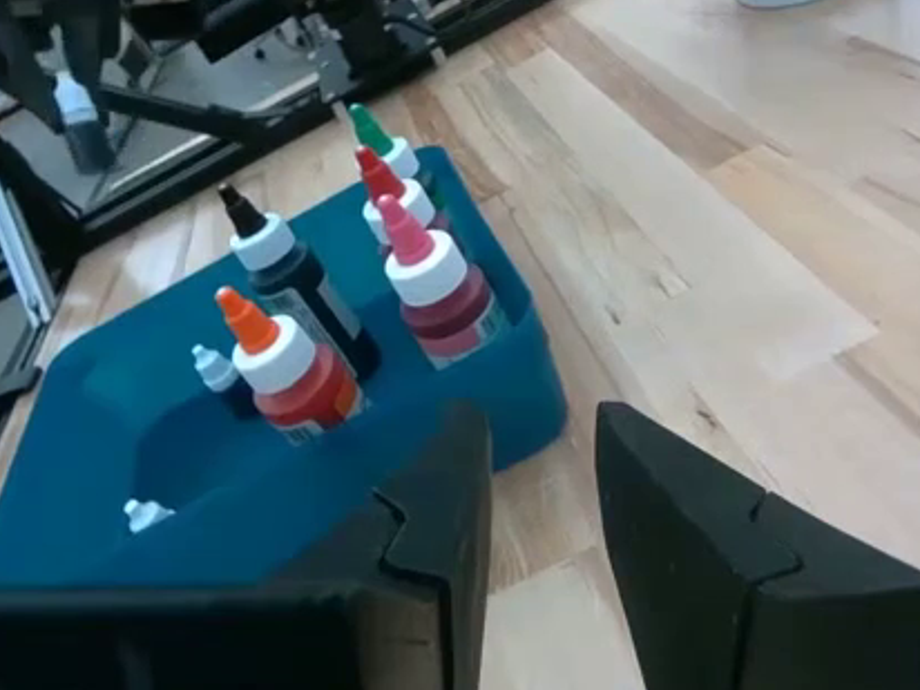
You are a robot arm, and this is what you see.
- width of the small bottle at column 454, row 318 in scene: 26mm.
- distance camera to the small bottle at column 454, row 318: 257mm.
- estimated 3D distance, the small bottle at column 454, row 318 to the teal bin at column 130, row 432: 257mm.
- true length of the small bottle at column 454, row 318: 61mm.
